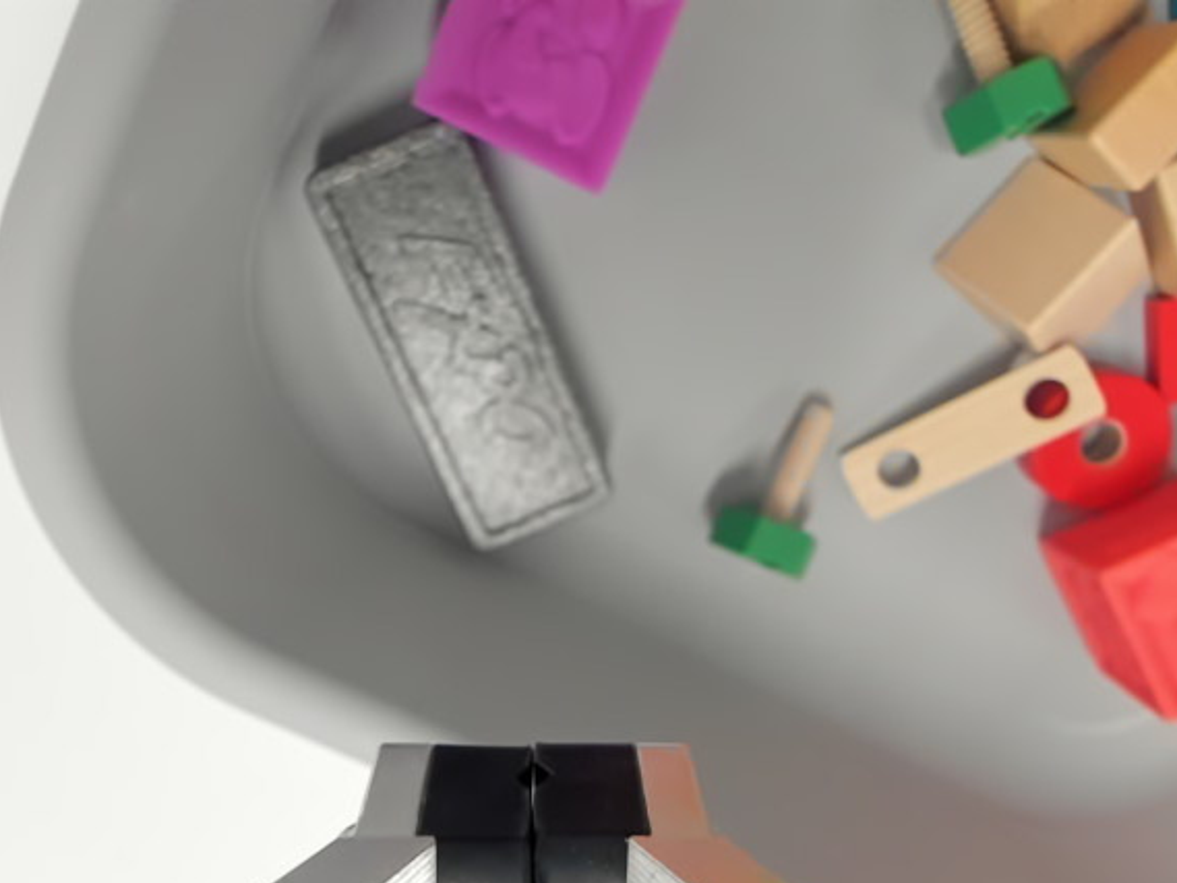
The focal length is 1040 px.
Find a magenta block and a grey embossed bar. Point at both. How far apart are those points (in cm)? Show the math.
Magenta block: pixel (549, 73), depth: about 27.2 cm
Grey embossed bar: pixel (454, 331), depth: about 31.8 cm
Gap in the image plane: about 6.6 cm
Depth gap = 31.8 - 27.2 = 4.6 cm
Straight-line distance = sqrt(gap in the image plane^2 + depth gap^2) = sqrt(6.6^2 + 4.6^2) = 8.0 cm
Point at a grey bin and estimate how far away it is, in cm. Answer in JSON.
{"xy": [145, 497], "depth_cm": 25.8}
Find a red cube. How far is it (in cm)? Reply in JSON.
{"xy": [1151, 600], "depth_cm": 34.0}
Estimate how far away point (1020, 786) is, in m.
0.41
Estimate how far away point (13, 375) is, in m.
0.23
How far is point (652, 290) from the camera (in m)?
0.34
